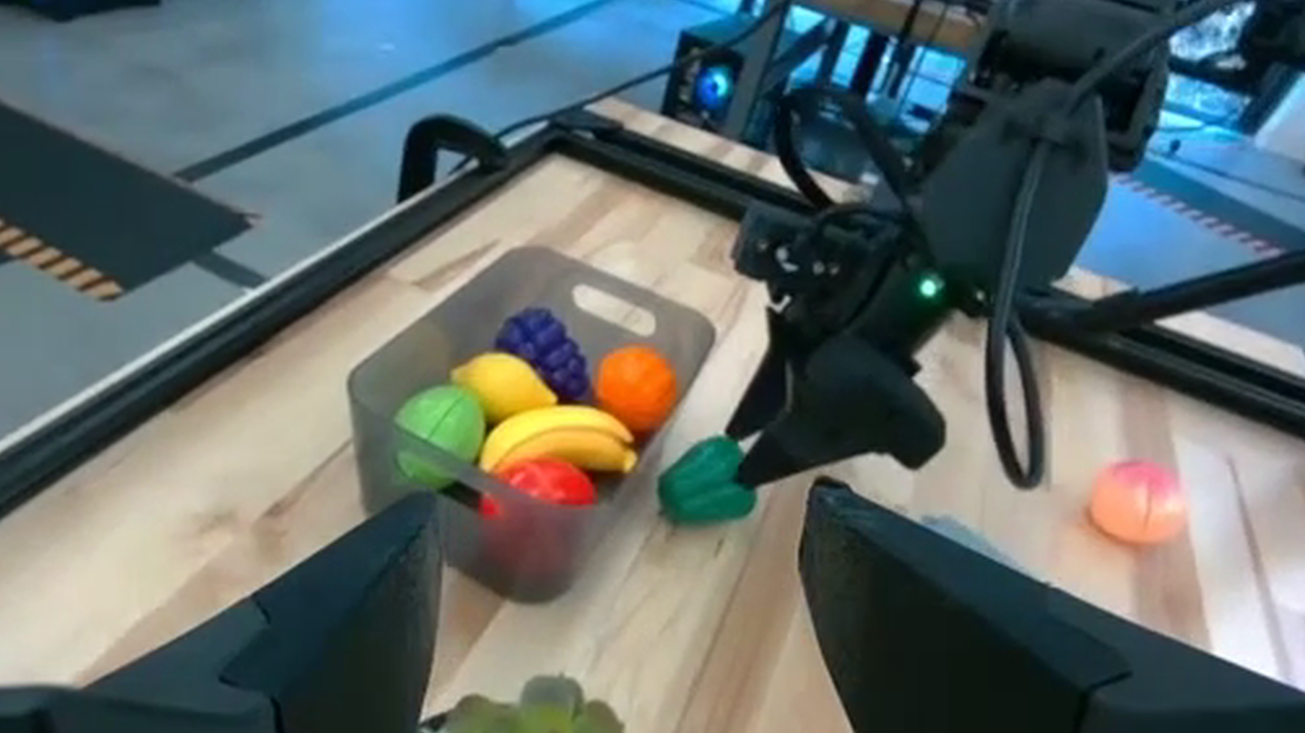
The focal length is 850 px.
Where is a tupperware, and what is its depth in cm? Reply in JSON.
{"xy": [536, 552], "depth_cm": 38.9}
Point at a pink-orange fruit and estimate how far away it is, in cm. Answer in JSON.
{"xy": [1137, 502], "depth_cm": 52.2}
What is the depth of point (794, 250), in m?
0.399
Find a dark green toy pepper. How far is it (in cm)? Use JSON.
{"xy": [708, 484], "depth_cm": 46.9}
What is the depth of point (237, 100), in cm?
284.0
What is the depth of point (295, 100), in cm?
292.1
